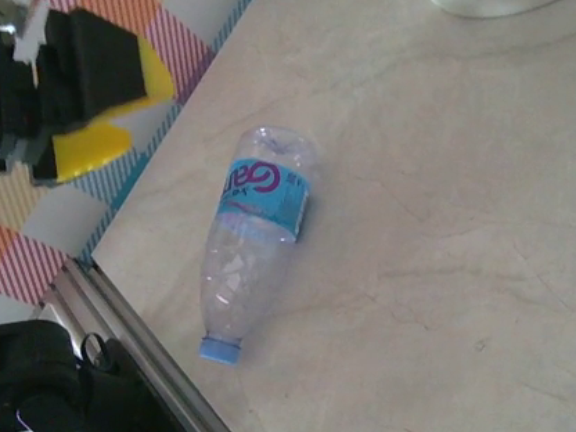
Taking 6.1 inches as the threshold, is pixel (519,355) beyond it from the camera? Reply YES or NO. YES
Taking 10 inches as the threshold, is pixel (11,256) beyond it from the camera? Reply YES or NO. YES
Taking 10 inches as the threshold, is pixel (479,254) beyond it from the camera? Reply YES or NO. YES
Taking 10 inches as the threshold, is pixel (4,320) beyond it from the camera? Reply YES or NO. YES
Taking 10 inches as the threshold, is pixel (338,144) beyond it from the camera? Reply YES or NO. YES
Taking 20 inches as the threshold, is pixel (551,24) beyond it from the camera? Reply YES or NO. NO
